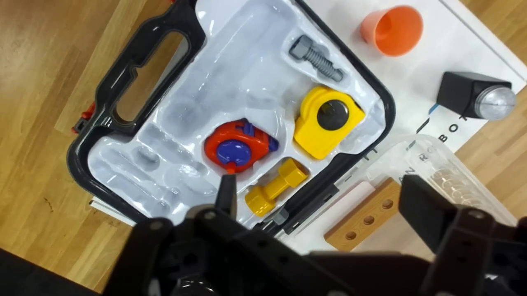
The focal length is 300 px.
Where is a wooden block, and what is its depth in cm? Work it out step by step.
Position in the image: (364, 215)
Endpoints: (356, 206), (377, 228)
Size in pixels = √((377 − 356)² + (228 − 206)²) = 30 px
Physical size ≈ 3.9 cm
Depth = focal length × physical size ÷ size in pixels = 300 × 3.9 ÷ 30 = 39.0 cm
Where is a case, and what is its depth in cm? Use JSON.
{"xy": [75, 158], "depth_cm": 30.6}
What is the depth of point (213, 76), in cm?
29.8
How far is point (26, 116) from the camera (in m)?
0.441
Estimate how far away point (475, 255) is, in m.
0.087
